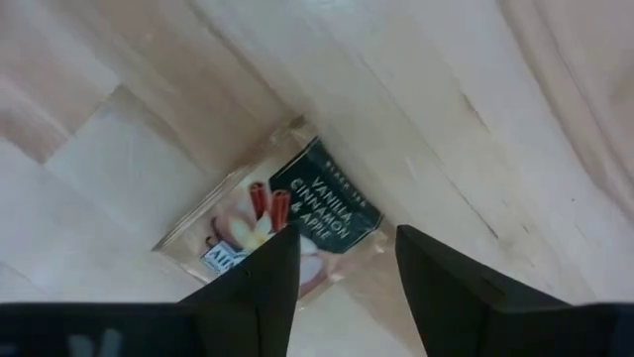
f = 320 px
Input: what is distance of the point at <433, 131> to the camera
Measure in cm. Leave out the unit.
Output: 12.4
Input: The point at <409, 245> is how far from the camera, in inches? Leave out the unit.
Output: 3.6
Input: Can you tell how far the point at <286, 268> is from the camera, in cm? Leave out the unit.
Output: 8.2
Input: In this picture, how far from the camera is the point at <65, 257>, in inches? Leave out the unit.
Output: 5.0
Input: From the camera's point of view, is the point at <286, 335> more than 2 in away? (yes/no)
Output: Yes
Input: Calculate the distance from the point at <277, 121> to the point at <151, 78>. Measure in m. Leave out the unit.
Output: 0.045
